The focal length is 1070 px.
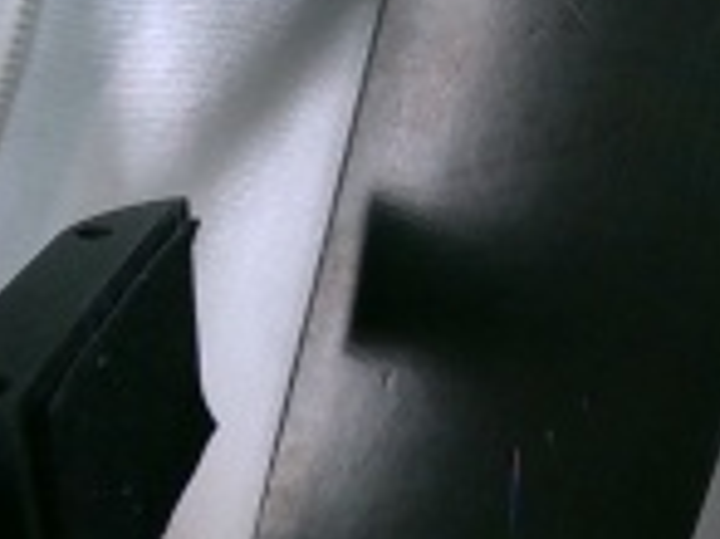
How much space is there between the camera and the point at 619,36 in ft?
0.350

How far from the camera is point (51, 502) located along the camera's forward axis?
0.248ft

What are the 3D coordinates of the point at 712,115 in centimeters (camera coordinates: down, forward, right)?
(-1.6, 10.4, 3.6)

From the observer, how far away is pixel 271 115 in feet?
0.467

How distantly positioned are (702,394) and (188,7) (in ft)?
0.244

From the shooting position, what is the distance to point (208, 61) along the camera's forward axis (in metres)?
0.133

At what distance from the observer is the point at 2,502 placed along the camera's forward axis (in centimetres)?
7.4

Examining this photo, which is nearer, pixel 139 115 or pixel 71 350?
pixel 71 350

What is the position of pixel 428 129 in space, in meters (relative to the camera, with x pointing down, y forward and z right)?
(-0.015, 0.114, 0.008)

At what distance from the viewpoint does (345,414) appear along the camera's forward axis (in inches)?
4.79

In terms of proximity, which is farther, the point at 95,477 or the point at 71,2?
the point at 71,2

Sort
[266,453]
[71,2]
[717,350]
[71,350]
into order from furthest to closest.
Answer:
[266,453] → [71,2] → [717,350] → [71,350]

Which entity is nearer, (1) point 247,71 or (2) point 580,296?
(2) point 580,296

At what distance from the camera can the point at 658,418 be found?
0.110 meters

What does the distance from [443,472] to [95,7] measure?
2.71 inches

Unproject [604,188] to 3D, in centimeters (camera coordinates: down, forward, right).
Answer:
(-0.8, 10.9, 2.6)

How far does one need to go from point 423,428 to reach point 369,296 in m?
0.016

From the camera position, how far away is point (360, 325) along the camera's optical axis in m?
0.120

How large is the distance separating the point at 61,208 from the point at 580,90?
73 mm

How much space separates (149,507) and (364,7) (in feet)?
0.239

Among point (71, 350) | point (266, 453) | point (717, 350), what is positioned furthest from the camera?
point (266, 453)

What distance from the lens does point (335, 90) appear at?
143mm

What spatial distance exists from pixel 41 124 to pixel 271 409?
49 mm
